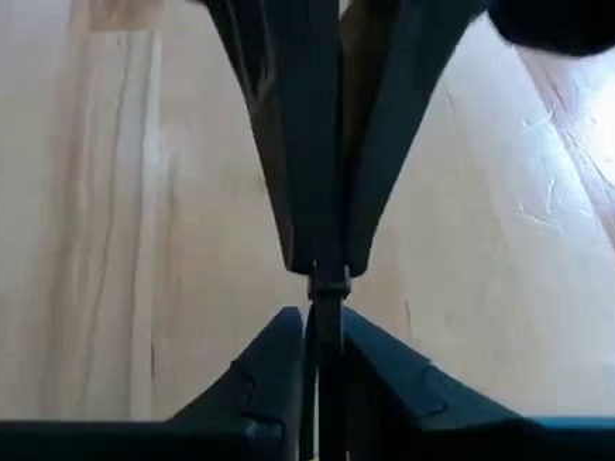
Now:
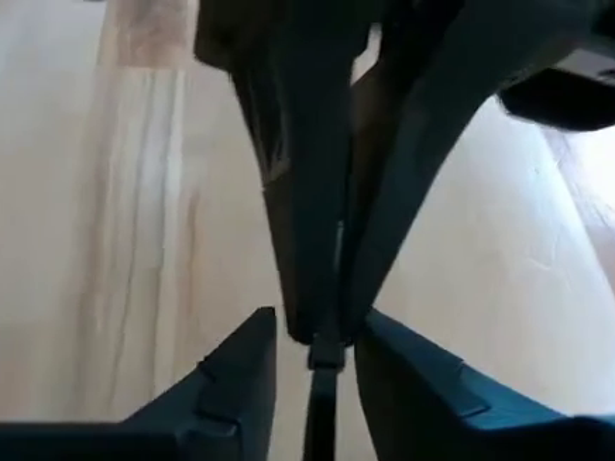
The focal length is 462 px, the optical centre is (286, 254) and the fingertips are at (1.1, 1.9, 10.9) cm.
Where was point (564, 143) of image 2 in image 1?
[556, 93]
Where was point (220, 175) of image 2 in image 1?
[201, 144]
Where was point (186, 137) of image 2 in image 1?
[164, 102]
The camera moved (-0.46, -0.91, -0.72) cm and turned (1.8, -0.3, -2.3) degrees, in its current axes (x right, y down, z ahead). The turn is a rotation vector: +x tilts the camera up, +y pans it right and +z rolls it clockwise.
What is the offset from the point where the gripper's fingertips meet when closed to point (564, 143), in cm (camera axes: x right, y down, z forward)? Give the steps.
Match in image 1: (556, 93)
Lens distortion: small
Corrected for the turn = (556, 93) rotated by (-1.8, 0.3, 2.3) degrees = (562, 120)
Shift in y = 120 - 143 = -23 px
Pixels from centre = 120 - 254 = -134 px
Depth = (focal length · move down - pixels from centre · move ahead) / shift = (462 · (-0.91) - (-134) · (-0.72)) / (-23) = (-420.42 - 96.48) / (-23) = -516.9 / (-23) = 22.5 cm
Right of the camera ≈ 13.8 cm
Down from the camera ≈ -5.5 cm
Offset = (right, down, depth) - fingertips = (13.8, -5.5, 22.5) - (1.1, 1.9, 10.9) = (12.7, -7.4, 11.6) cm
Is that point where the fingertips would close? no
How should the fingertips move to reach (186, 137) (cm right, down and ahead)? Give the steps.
Match in image 1: (164, 102)
Lens distortion: small
Corrected for the turn = (164, 102) rotated by (-1.8, 0.3, 2.3) degrees = (174, 113)
Shift in y = 113 - 137 = -24 px
Pixels from centre = 113 - 254 = -141 px
Depth = (focal length · move down - pixels from centre · move ahead) / shift = (462 · (-0.91) - (-141) · (-0.72)) / (-24) = (-420.42 - 101.52) / (-24) = -521.94 / (-24) = 21.7 cm
Right of the camera = (x - centre x) · depth / focal length = (186 - 286) · 21.7 / 462 = -4.7 cm
Down from the camera = (y - centre y) · depth / focal length = (137 - 254) · 21.7 / 462 = -5.5 cm
Offset = (right, down, depth) - fingertips = (-4.7, -5.5, 21.7) - (1.1, 1.9, 10.9) = (-5.8, -7.4, 10.8) cm
Is that point where the fingertips would close? no
